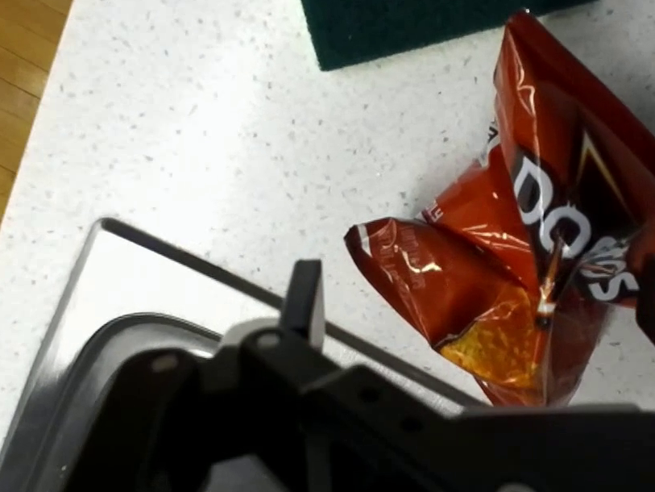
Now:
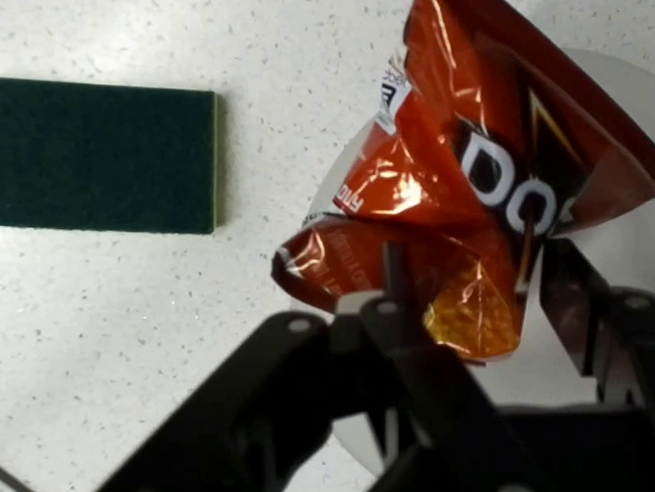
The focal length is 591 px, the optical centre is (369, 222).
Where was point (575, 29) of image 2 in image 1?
out of view
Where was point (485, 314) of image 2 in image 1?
moved
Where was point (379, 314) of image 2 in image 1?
on the gripper
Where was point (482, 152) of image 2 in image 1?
moved
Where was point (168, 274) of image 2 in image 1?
hidden
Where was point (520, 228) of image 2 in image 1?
moved
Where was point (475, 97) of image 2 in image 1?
moved
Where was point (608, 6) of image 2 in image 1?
out of view
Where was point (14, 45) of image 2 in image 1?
out of view
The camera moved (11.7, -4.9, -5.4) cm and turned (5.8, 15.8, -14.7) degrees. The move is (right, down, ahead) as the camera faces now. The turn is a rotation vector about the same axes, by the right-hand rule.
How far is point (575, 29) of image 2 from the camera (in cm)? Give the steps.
Match in image 1: out of view, so can't triangulate
Estimated depth ≈ 30.8 cm
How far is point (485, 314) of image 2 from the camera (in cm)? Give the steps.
Match in image 1: it moved, so can't triangulate
Estimated depth ≈ 16.4 cm
